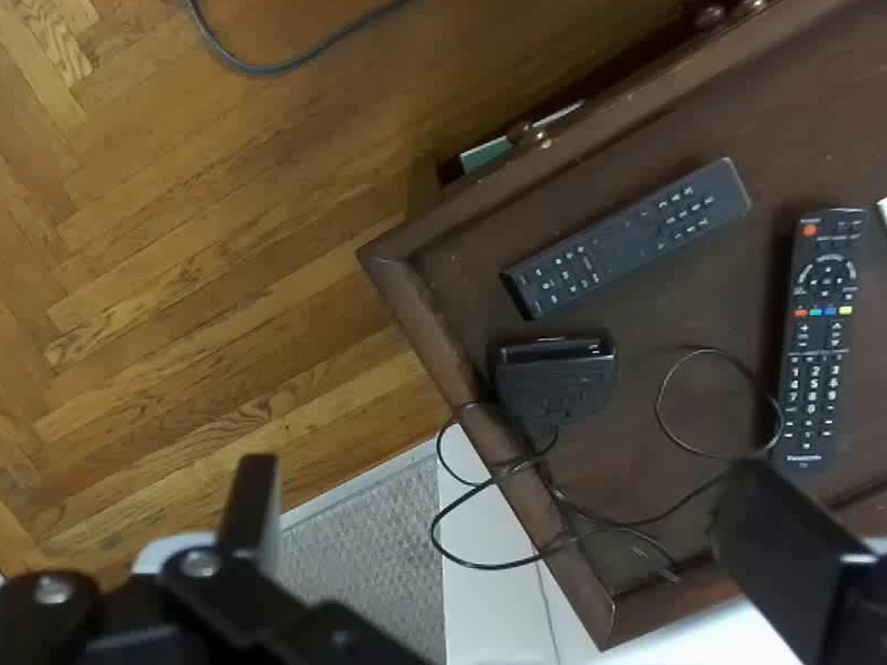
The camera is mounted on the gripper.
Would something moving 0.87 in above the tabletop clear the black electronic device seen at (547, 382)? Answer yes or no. no
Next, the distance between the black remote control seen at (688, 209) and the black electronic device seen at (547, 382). My estimate is 6.3 in.
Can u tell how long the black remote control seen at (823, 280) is Best guess, 8.2 in.
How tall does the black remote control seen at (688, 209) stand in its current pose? It stands 1.0 in high.
